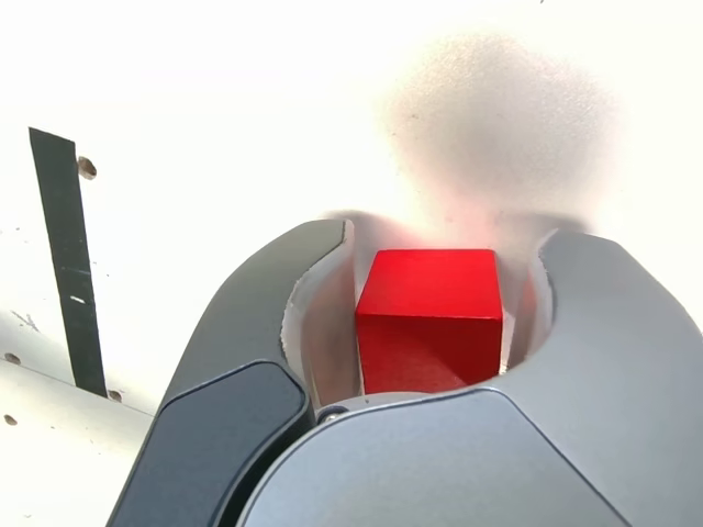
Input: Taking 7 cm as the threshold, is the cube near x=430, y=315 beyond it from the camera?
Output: yes
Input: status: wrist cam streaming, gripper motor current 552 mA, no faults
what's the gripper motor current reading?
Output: 552 mA
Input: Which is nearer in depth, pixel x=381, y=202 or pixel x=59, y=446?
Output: pixel x=381, y=202
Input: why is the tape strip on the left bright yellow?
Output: It isn't, it's black.
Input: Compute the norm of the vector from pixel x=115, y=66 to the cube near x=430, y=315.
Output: 13.3 cm
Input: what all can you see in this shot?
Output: A red cube between two grey gripper fingers, a black strip of tape, and a white surface with small holes.
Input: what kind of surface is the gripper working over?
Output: A white surface with a few small holes
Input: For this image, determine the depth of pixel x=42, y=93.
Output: 15.6 cm
